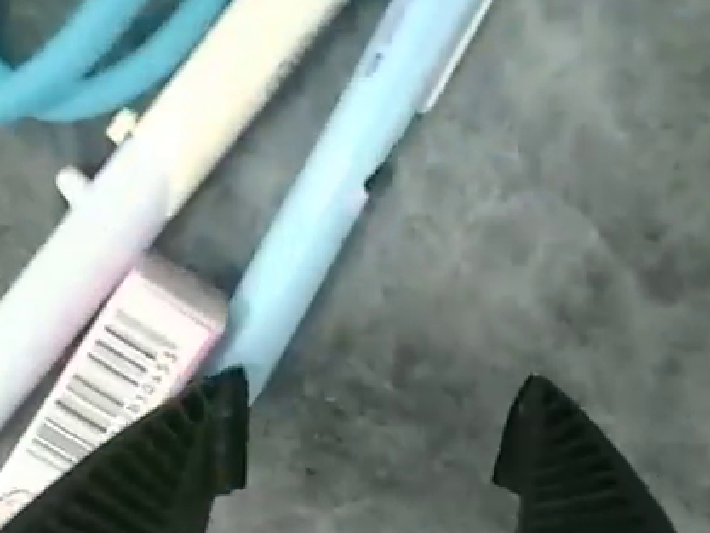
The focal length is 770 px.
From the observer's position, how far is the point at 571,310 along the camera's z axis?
128mm

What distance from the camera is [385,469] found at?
0.439ft

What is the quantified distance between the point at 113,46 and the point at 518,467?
0.275 ft

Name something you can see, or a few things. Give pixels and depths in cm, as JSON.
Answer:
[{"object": "blue pen", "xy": [341, 152], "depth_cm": 11.1}, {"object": "cream pen", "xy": [145, 169], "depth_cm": 10.7}]

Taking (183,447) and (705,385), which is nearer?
(183,447)

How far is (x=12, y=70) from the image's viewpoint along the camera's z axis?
10.8 cm

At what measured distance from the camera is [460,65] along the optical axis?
4.57 inches

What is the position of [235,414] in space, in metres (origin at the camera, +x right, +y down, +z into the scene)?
(-0.018, 0.022, 0.114)

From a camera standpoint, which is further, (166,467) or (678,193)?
(678,193)

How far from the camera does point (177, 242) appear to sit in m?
0.120

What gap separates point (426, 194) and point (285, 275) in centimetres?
2.6

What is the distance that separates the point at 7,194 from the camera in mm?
116

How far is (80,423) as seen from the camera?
0.364 feet

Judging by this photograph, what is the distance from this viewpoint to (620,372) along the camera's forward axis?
13.2 centimetres

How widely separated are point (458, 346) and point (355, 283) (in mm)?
21

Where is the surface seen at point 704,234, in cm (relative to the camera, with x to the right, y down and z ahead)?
(5.6, -0.5, 12.7)
